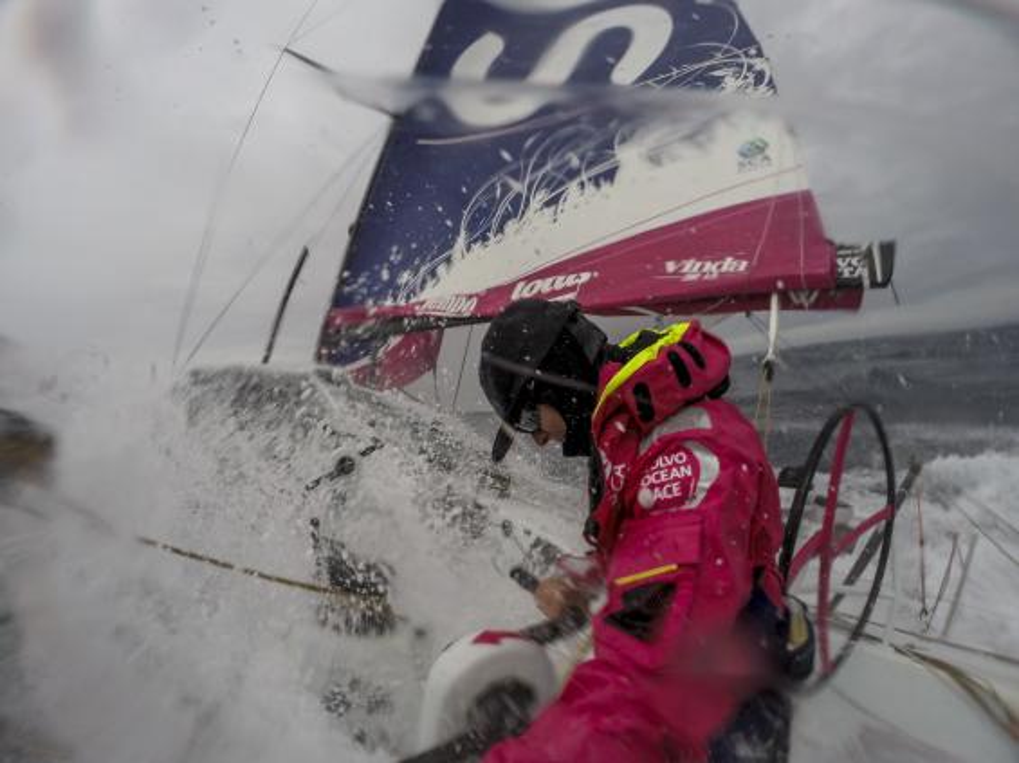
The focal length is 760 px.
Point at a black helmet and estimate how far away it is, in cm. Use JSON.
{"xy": [541, 368], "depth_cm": 137.2}
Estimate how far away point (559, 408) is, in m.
1.40
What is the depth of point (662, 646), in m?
1.09
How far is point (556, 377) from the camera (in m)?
1.37
